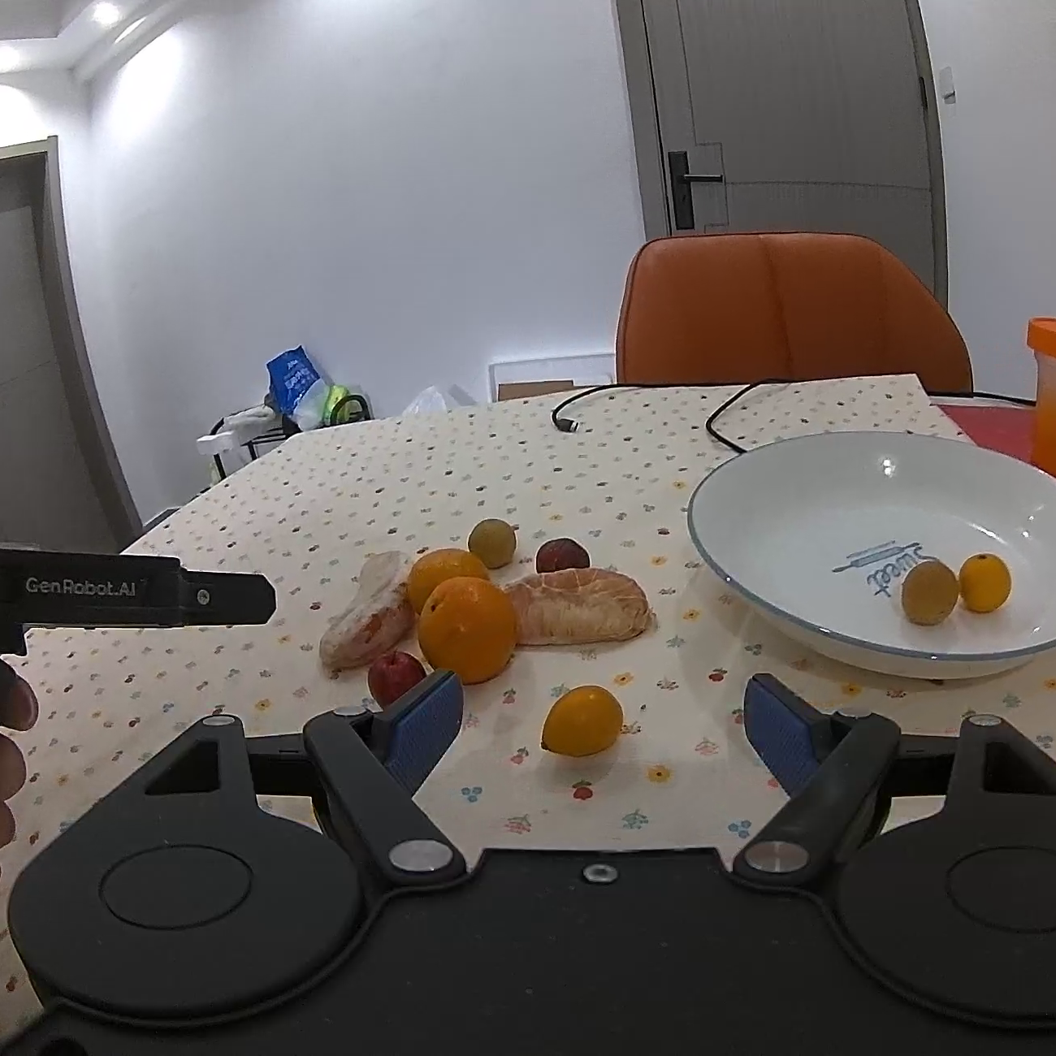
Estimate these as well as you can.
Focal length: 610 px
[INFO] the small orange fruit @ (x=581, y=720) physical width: 2.5 centimetres
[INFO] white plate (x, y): (x=787, y=495)
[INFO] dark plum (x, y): (x=563, y=555)
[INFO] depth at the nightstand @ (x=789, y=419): can't see any nightstand
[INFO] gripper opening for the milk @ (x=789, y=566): no milk visible
